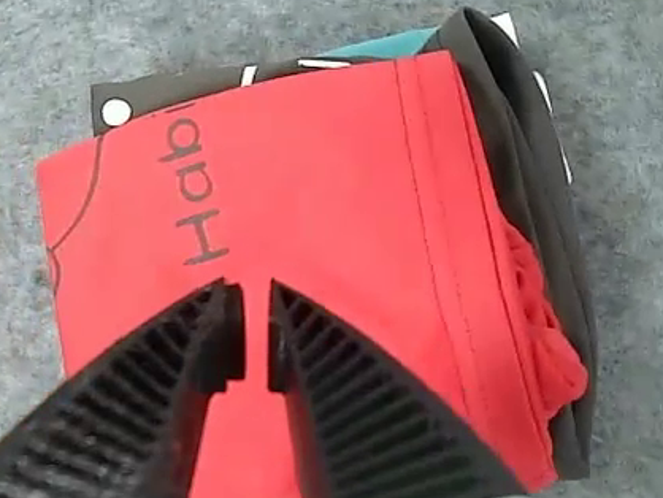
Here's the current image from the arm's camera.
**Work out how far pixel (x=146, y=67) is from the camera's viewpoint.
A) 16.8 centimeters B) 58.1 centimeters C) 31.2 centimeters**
C) 31.2 centimeters

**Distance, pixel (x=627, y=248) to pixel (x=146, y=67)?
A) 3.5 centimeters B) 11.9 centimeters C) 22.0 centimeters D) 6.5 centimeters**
C) 22.0 centimeters

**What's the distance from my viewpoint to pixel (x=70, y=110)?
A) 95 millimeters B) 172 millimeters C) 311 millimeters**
C) 311 millimeters

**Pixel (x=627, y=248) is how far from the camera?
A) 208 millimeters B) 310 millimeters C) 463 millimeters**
B) 310 millimeters

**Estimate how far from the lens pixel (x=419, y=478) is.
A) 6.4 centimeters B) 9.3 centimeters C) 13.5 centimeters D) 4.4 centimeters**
B) 9.3 centimeters

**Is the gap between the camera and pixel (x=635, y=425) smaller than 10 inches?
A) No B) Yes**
A) No

